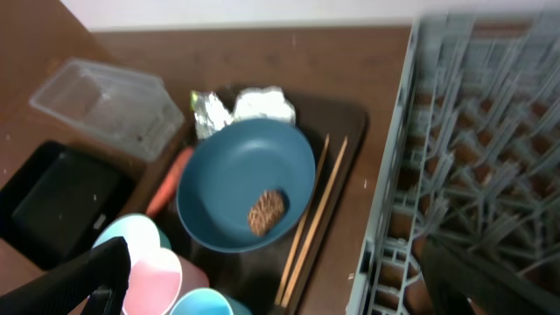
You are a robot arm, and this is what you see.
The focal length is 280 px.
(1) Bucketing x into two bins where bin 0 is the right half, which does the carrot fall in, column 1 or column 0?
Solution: column 1
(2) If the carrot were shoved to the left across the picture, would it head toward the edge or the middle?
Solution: the edge
